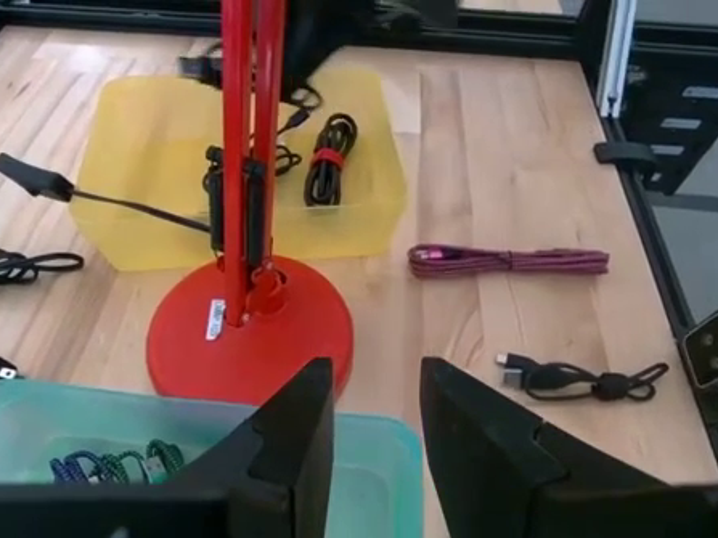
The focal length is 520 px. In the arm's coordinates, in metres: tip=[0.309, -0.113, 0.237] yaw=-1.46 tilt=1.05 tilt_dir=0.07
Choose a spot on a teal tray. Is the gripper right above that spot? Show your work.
Teal tray: at (26, 442)
Where the gripper would land: below the image
Error right in the image ~ -0.196 m
Error up in the image ~ 0.086 m
Image right, in the arm's axes = (cos(yaw), sin(yaw)) = (cos(-1.46), sin(-1.46)) = (0.111, -0.994)
Image up, in the arm's axes = (-sin(yaw), cos(yaw)) = (0.994, 0.111)
Move = error right * image right + error up * image up = -0.196 * (0.111, -0.994) + 0.086 * (0.994, 0.111) = (0.064, 0.204) m
Target = tip + move = (0.309, -0.113) + (0.064, 0.204) = (0.373, 0.091) m
Distance to move = sqrt(0.064**2 + 0.204**2) = 0.214 m
Lined up (within 0.02 m)? 0.214 >= 0.02, so no
